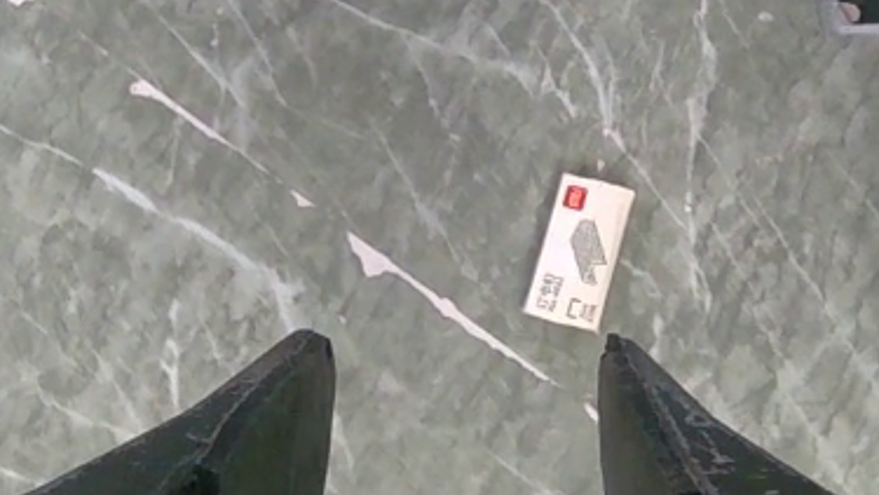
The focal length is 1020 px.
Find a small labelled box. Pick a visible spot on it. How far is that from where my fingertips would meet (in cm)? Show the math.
Where the fingertips would meet: pixel (462, 353), depth ≈ 14.9 cm
Small labelled box: pixel (591, 202), depth ≈ 37.1 cm
Ahead = object depth − fingertip depth = 37.1 − 14.9 = 22.2 cm
Right of the fingertips ≈ 3.8 cm
Down from the fingertips ≈ -2.9 cm
Total distance = √(ahead² + right² + down²) = √(22.2² + 3.8² + (-2.9)²) = 22.7 cm
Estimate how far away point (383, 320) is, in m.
0.400
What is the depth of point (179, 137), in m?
0.416
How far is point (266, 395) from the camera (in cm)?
11.3
